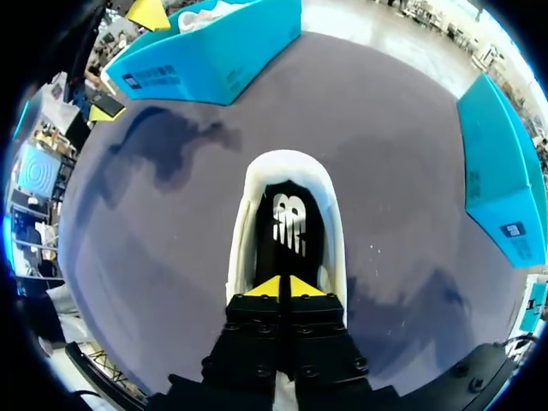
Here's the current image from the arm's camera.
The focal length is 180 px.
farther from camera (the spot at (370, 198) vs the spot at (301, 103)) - the spot at (301, 103)
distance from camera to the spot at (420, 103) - 22.2 cm
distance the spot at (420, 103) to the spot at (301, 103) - 23.6 cm
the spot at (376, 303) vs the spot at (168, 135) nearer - the spot at (376, 303)
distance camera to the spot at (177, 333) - 17.4 cm
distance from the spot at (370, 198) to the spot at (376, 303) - 12.6 cm
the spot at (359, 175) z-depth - 20.1 cm
